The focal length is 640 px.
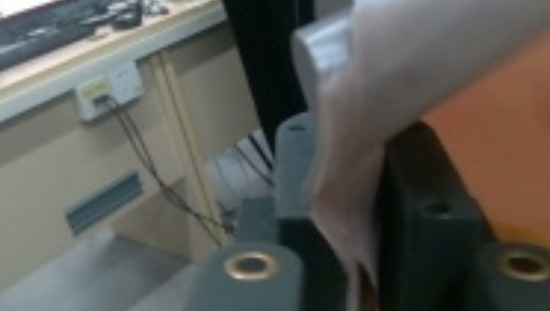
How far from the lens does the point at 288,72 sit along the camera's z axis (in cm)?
158.3

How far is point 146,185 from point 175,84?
0.269m

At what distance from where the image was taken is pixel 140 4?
69.17 inches

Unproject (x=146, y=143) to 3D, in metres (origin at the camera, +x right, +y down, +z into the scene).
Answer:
(-0.323, -0.031, 1.623)

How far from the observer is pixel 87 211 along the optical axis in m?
1.538

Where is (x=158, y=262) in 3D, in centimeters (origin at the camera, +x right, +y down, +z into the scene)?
(-35.6, 32.4, 198.5)

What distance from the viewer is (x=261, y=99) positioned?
1.561 m

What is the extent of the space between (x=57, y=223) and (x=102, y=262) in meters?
0.611

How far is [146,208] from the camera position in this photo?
2014 millimetres

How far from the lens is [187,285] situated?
6.020 feet

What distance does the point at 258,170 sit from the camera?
2306mm

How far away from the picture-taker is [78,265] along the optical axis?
6.876 ft

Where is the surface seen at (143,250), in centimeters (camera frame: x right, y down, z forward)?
(-42.2, 30.2, 208.5)

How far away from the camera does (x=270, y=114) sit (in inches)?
62.47
